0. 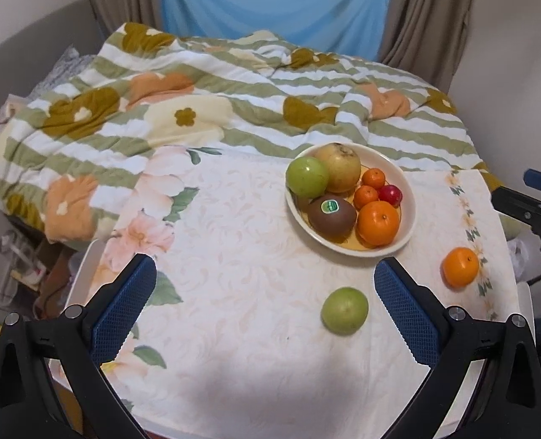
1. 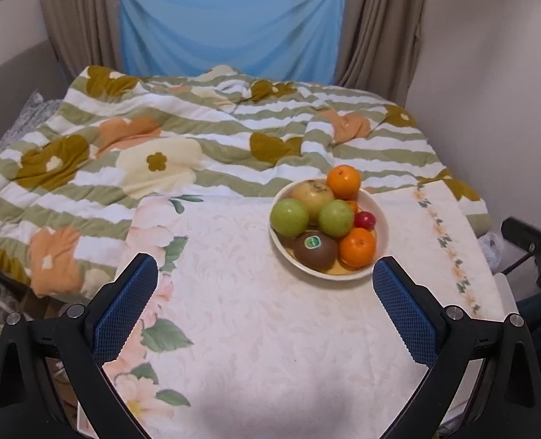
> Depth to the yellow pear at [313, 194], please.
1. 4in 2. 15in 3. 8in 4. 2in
2. 15in
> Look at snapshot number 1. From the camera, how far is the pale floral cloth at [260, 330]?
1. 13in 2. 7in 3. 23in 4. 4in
1. 13in
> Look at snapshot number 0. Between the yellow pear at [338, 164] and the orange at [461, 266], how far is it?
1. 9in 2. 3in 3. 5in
1. 9in
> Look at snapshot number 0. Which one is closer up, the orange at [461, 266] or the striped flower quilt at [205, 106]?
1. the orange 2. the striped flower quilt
1. the orange
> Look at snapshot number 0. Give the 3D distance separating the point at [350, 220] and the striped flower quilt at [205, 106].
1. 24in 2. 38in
1. 24in
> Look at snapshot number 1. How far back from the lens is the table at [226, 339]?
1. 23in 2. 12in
2. 12in
